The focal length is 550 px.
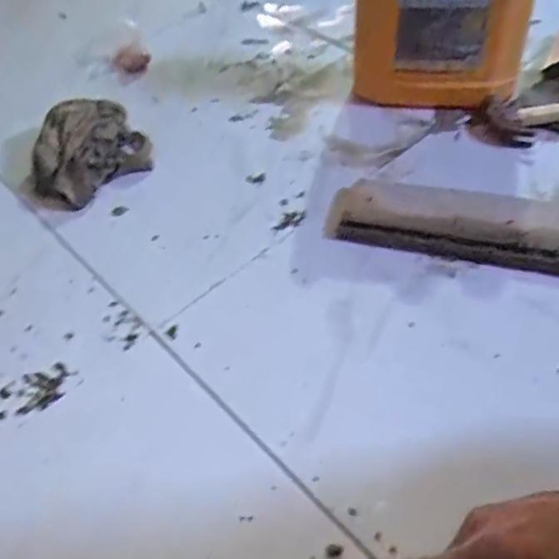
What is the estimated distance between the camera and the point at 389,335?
55.4 cm

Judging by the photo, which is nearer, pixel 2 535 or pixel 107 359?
pixel 2 535

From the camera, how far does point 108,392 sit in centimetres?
53.5

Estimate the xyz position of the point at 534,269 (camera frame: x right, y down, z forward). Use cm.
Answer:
(27.6, -1.0, 59.0)

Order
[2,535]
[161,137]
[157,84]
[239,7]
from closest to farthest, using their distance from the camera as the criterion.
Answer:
[2,535] < [161,137] < [157,84] < [239,7]

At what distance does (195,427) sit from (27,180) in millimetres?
468

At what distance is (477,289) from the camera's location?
58.1 cm

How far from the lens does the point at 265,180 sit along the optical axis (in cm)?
73.3

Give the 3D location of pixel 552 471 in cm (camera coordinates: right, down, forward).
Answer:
(23.8, 16.7, 47.4)

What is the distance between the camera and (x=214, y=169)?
76.7 cm

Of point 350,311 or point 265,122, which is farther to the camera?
point 265,122

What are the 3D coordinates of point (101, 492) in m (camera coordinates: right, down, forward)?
(-0.153, 0.183, 0.469)

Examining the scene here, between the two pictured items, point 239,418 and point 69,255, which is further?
point 69,255

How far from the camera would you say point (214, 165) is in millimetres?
775

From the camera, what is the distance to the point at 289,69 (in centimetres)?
97.2

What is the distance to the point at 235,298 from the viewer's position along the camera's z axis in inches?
23.67

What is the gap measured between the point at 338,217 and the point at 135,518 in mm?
388

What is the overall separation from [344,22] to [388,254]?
46.7 centimetres

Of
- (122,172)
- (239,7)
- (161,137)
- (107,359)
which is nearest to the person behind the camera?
(107,359)

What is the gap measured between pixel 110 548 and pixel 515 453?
1.159 feet

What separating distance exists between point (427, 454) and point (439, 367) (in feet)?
0.282

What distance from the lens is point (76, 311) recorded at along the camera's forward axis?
23.89 inches

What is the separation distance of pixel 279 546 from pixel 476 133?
561 millimetres
